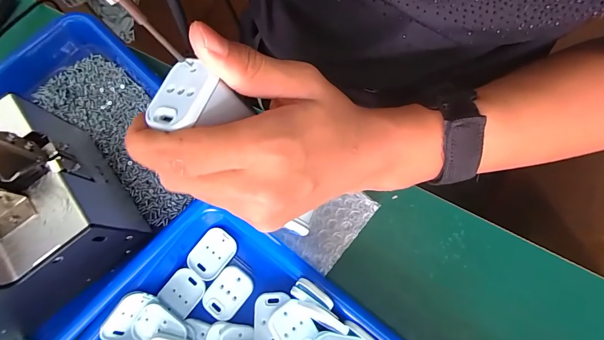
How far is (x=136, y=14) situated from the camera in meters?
0.13

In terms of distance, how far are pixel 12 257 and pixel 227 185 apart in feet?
0.48

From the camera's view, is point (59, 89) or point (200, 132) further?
point (59, 89)

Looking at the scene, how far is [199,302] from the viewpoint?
0.842 feet

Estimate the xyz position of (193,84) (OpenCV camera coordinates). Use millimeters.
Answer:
(-51, -40, 151)

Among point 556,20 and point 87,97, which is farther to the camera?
point 87,97

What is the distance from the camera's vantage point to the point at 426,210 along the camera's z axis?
277mm

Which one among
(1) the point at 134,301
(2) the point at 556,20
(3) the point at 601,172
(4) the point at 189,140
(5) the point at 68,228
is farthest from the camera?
(3) the point at 601,172

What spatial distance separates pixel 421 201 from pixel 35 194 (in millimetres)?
283

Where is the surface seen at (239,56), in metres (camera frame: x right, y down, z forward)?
(-0.029, -0.052, 0.148)

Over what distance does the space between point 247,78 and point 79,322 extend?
220 millimetres

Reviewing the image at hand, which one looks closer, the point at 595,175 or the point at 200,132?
the point at 200,132

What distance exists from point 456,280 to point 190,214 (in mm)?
217

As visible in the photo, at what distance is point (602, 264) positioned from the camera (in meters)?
0.27

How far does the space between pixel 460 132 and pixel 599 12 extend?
0.08 m

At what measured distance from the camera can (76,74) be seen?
32.3cm

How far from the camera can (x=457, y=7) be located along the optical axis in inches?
7.34

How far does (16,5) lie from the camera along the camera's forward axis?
1.165ft

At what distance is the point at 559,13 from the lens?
6.23 inches

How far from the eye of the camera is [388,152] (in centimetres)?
19.4

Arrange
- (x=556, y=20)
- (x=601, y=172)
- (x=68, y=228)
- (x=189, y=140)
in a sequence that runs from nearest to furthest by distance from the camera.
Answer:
(x=189, y=140) < (x=556, y=20) < (x=68, y=228) < (x=601, y=172)

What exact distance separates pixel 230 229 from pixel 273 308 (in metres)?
0.07

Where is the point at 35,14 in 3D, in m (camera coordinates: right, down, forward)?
(-0.291, -0.169, 0.352)
